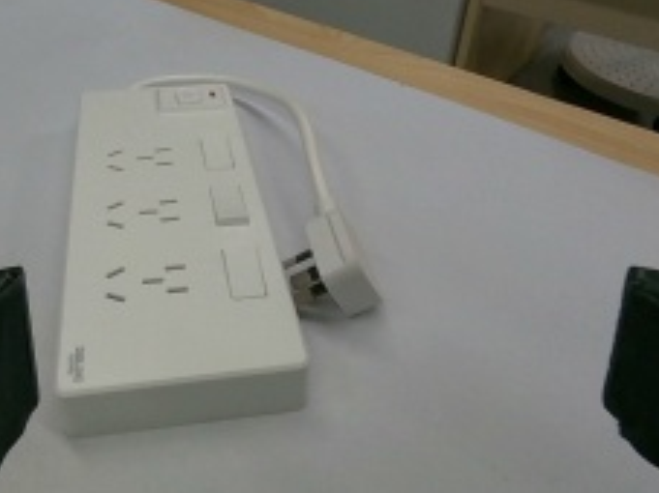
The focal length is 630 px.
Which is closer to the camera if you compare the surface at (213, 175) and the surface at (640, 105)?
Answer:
surface at (213, 175)
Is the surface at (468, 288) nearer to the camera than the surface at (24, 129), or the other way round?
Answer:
surface at (468, 288)
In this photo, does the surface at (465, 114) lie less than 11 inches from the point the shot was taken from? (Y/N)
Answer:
N
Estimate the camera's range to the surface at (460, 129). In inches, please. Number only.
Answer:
15.6
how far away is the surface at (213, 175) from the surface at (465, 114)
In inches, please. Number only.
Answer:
7.4
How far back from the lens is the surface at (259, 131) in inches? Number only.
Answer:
14.8
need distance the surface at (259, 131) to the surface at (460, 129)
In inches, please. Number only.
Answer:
4.8
